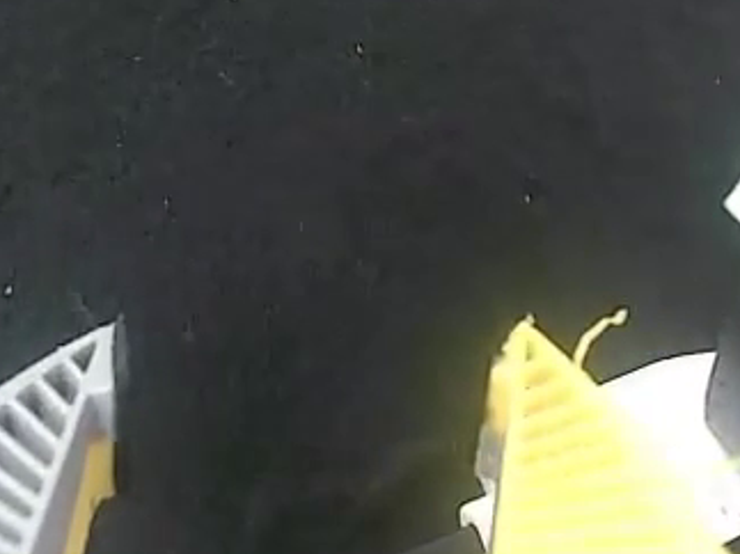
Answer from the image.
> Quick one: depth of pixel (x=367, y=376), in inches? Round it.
8 in
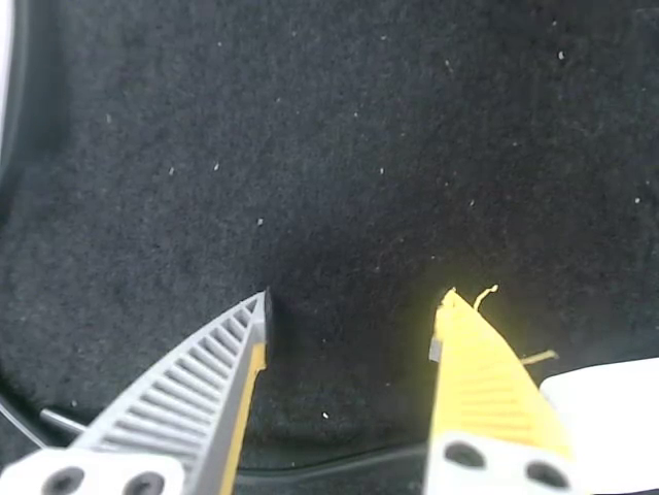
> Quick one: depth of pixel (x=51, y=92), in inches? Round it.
4 in
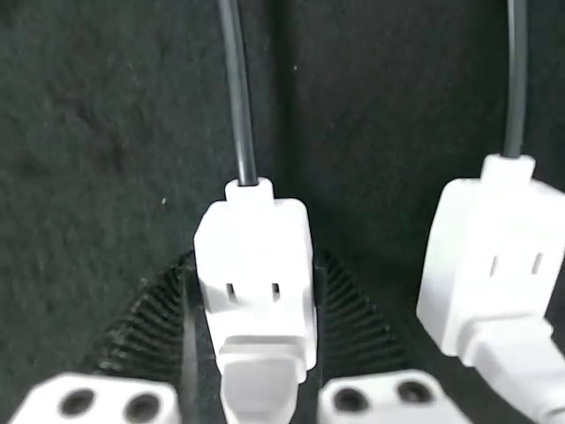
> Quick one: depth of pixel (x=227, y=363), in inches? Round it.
4 in
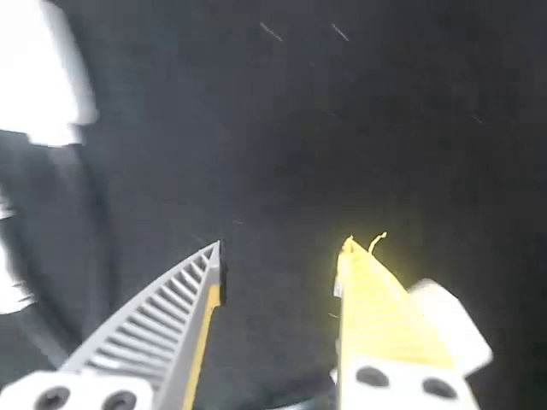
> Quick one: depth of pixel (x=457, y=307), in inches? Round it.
6 in
